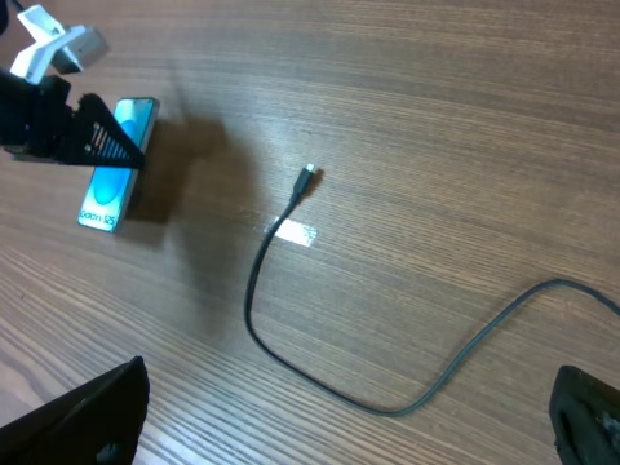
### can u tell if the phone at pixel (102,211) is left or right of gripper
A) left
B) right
A

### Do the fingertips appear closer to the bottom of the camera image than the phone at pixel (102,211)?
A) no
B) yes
B

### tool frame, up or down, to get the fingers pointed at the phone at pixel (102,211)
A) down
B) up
A

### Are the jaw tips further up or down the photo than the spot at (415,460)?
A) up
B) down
A

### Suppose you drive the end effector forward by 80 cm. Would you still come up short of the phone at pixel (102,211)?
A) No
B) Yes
A

